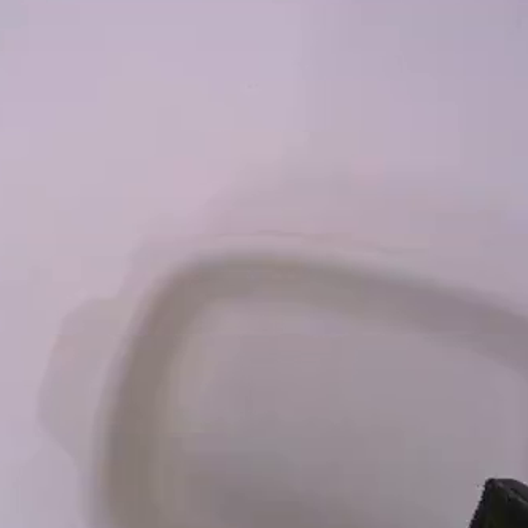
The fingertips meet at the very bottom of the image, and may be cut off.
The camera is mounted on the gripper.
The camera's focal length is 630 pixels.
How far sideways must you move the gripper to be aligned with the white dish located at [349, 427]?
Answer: The lateral move that lines the hand up with the white dish located at [349, 427] is 7.2 cm right.
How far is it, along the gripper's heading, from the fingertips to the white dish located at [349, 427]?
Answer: The white dish located at [349, 427] lies ahead of the gripper tips, along the gripper axis, by 14.3 cm.
